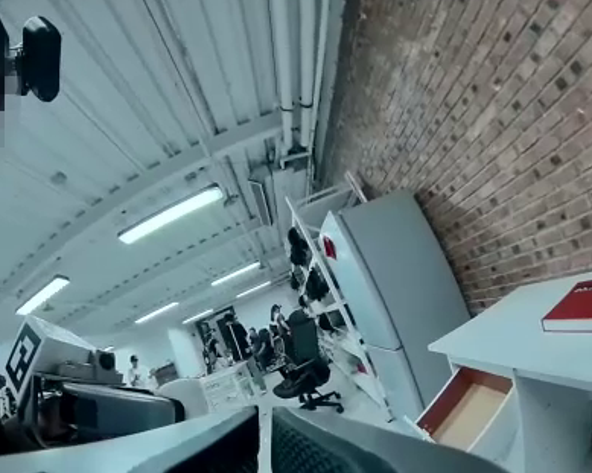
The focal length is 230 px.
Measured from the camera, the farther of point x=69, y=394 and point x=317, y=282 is point x=317, y=282.
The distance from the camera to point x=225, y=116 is 7.3ft.
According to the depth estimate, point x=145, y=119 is 5.7ft from the camera.
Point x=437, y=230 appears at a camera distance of 4.9ft.
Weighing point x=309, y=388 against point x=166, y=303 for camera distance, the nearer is point x=309, y=388.
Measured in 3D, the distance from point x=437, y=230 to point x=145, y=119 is 8.1ft.
